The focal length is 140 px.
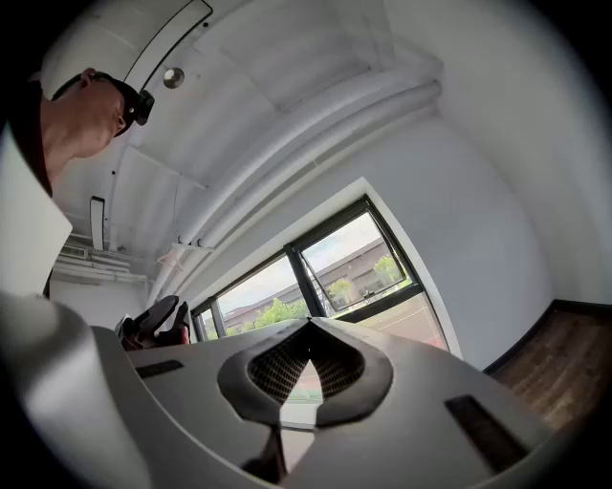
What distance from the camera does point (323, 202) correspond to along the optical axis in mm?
1012

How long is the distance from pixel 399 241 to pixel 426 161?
0.588 metres

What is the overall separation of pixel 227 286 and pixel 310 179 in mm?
1636

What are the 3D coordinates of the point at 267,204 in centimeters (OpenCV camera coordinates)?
(-33.0, -34.3, 112.5)

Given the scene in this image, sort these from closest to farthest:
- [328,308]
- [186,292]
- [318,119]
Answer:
[318,119], [328,308], [186,292]

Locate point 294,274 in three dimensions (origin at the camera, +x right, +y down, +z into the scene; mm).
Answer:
(-124, 249, 1278)

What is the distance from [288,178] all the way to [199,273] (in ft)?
5.325

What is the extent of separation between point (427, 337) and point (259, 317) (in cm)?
162.9

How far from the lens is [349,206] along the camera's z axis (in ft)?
3.897

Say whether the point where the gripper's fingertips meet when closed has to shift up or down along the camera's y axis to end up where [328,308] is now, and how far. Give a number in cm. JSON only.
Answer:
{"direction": "down", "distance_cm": 48.4}

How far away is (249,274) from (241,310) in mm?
508

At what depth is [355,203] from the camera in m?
1.169

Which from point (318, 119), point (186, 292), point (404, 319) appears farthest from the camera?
point (186, 292)

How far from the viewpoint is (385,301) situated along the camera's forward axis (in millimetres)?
956

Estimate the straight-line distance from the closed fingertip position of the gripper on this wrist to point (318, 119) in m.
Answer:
0.968

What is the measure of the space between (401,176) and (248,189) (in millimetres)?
1045

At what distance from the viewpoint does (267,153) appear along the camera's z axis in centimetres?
73.9

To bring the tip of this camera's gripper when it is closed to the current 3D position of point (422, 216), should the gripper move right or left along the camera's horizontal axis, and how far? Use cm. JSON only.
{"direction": "right", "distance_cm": 66.3}

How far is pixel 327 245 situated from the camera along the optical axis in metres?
1.315

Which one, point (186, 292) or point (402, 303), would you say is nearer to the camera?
point (402, 303)

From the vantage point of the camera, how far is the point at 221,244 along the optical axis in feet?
4.238

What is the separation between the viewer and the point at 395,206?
0.773 metres

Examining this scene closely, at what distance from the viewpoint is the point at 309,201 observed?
1.048 meters

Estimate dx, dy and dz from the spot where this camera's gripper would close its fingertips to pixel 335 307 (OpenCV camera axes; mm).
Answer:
(250, 482, 1110)

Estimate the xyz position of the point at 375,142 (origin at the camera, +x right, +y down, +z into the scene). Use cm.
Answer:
(51.2, -79.2, 89.6)

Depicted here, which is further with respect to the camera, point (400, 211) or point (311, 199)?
point (311, 199)
